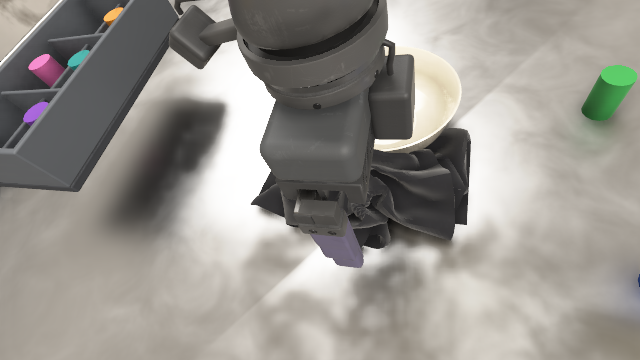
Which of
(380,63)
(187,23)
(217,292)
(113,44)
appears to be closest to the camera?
(380,63)

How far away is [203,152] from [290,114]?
0.306 meters

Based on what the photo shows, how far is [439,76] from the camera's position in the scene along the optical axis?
1.182ft

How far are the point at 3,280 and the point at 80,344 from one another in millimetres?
164

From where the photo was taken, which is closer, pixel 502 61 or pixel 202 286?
pixel 202 286

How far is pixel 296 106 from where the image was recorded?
0.161 meters

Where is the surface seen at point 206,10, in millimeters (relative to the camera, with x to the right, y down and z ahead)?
(-214, -319, 637)

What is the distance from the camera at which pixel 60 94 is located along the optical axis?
0.308 metres

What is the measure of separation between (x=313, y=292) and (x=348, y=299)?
0.033 metres

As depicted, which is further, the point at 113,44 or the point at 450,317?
the point at 113,44

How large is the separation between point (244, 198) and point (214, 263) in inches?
3.03

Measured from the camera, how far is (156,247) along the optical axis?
14.83 inches

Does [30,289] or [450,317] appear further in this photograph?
[30,289]

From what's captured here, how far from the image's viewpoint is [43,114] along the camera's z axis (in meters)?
0.296

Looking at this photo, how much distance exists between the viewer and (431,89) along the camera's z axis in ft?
1.226

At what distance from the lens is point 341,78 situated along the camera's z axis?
0.485 feet

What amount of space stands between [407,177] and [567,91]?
0.690ft

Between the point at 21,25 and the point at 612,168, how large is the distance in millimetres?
1228

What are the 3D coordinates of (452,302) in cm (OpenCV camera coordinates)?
(10.8, 9.9, 27.5)

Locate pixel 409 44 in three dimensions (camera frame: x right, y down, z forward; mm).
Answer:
(119, -180, 450)

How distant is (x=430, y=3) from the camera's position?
1.589 feet

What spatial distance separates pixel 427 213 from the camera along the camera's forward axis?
11.79 inches

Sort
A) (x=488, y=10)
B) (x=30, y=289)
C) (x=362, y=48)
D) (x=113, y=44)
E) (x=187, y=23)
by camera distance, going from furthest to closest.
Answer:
(x=488, y=10)
(x=30, y=289)
(x=113, y=44)
(x=187, y=23)
(x=362, y=48)
